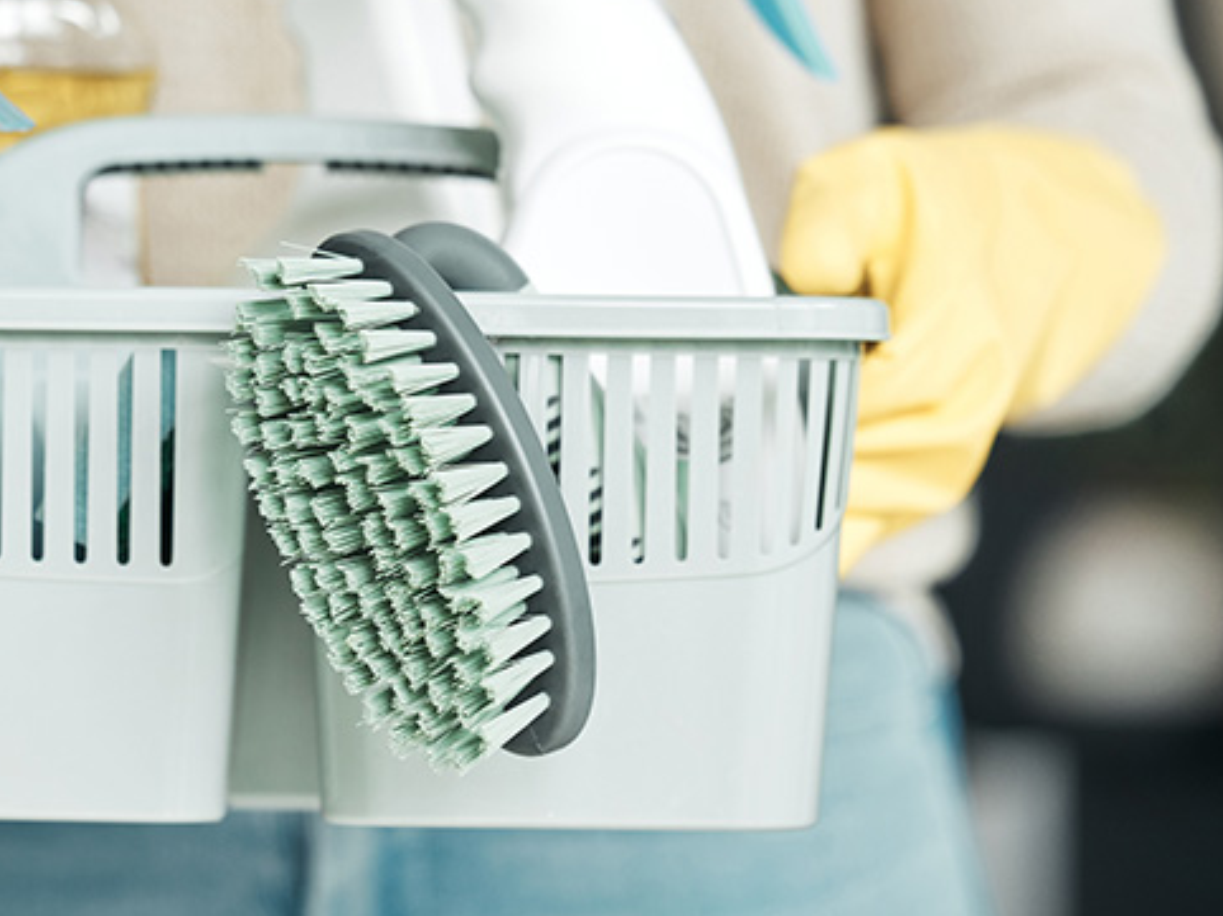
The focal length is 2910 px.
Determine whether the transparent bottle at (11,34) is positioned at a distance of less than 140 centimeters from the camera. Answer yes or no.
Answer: yes
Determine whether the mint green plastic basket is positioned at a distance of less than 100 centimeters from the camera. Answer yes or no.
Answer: yes
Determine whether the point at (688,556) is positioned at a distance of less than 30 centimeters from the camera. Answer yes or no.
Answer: no
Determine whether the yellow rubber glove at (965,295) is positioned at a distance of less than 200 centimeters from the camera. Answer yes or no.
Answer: yes
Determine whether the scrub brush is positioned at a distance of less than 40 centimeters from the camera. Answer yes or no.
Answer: no
